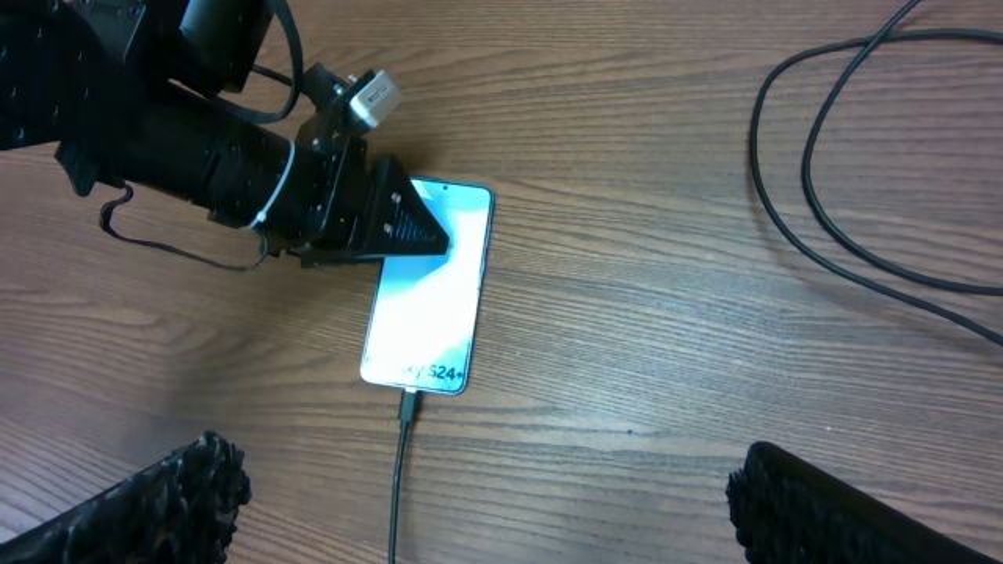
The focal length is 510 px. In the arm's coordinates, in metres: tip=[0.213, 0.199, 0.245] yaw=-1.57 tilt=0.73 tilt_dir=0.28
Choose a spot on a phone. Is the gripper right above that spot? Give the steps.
Phone: at (423, 320)
Spot straight below the gripper: (589, 434)
Error right in the picture ≈ -0.116 m
Error up in the picture ≈ 0.078 m
Picture right, in the arm's axes = (cos(yaw), sin(yaw)) = (cos(-1.57), sin(-1.57)) = (0.001, -1.000)
Picture up, in the arm's axes = (-sin(yaw), cos(yaw)) = (1.000, 0.001)
Move = error right × picture right + error up × picture up = -0.116 × (0.001, -1.000) + 0.078 × (1.000, 0.001) = (0.078, 0.116) m
Target = tip + move = (0.213, 0.199) + (0.078, 0.116) = (0.291, 0.315) m
Length of the move = √(0.078² + 0.116²) = 0.140 m
Lined up (within 0.02 m)? 0.140 ≥ 0.02, so no
